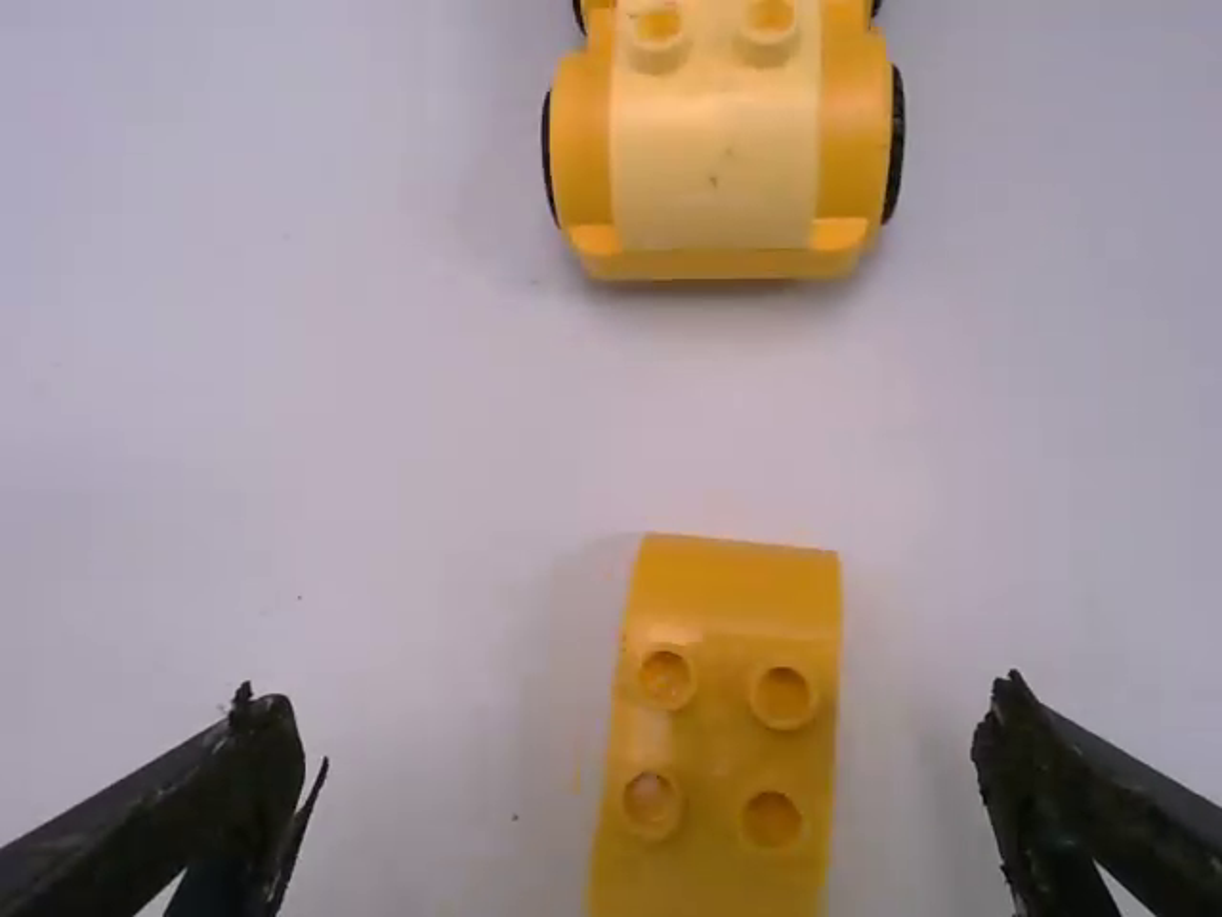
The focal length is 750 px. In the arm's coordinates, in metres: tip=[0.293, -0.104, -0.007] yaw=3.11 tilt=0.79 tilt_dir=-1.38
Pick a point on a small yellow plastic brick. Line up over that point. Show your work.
Small yellow plastic brick: at (716, 736)
Going straight down, the gripper lands at: (644, 733)
Error right in the picture ~ 0.010 m
Error up in the picture ~ -0.001 m
Picture right, in the arm's axes = (cos(yaw), sin(yaw)) = (cos(3.11), sin(3.11)) = (-1.000, 0.032)
Picture up, in the arm's axes = (-sin(yaw), cos(yaw)) = (-0.032, -1.000)
Move = error right * picture right + error up * picture up = 0.010 * (-1.000, 0.032) + (-0.001) * (-0.032, -1.000) = (-0.010, 0.001) m
New position = tip + move = (0.293, -0.104) + (-0.010, 0.001) = (0.283, -0.103) m
Distance to move = sqrt((-0.010)**2 + 0.001**2) = 0.010 m
Already lined up (within 0.02 m)? 0.010 < 0.02, so yes
